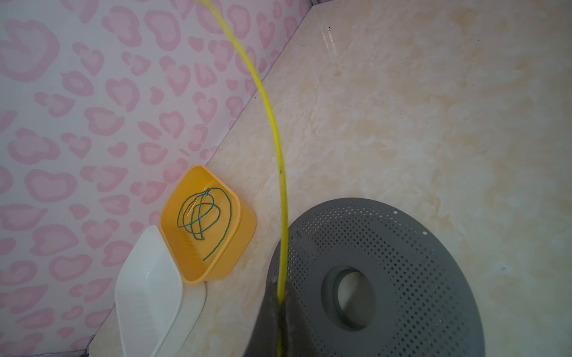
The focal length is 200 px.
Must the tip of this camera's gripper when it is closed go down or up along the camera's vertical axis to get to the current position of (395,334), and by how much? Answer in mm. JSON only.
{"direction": "down", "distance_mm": 74}

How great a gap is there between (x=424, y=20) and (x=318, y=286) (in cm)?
47.1

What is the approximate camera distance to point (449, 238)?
9.03 inches

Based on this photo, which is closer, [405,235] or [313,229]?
[405,235]

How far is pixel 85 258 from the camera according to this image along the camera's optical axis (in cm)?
49.4

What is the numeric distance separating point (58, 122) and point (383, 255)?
1.950 feet

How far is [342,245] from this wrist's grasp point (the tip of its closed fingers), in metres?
0.150

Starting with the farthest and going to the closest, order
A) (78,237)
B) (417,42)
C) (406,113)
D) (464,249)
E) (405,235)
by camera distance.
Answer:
(78,237) > (417,42) > (406,113) > (464,249) > (405,235)

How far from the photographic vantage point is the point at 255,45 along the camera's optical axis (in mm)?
587

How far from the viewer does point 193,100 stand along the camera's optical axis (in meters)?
0.530

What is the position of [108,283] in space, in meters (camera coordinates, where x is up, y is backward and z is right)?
(-0.267, -0.545, -0.462)

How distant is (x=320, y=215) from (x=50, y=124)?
0.529 metres

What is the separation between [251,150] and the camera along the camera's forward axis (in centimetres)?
49.4

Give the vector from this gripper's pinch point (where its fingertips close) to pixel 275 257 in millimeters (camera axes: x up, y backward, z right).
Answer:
(-47, -169, -4)

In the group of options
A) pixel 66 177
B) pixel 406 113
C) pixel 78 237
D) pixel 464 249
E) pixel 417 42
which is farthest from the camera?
pixel 78 237

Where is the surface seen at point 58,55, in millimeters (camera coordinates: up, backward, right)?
(210, -365, -402)

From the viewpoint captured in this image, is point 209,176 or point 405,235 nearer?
point 405,235

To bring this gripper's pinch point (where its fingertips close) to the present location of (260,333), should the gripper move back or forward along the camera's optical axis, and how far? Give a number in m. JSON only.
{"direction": "back", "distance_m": 0.030}

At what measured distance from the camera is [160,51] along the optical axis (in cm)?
45.4

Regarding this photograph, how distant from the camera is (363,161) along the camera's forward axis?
12.74 inches

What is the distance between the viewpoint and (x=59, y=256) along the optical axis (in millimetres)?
460

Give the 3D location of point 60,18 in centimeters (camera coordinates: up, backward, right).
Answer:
(26.5, -35.4, -38.4)

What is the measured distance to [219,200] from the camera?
1.545 ft

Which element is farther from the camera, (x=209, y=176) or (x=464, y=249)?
(x=209, y=176)

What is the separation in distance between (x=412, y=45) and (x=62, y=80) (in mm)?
652

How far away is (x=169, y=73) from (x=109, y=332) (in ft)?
2.033

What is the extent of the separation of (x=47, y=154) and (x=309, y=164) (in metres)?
0.517
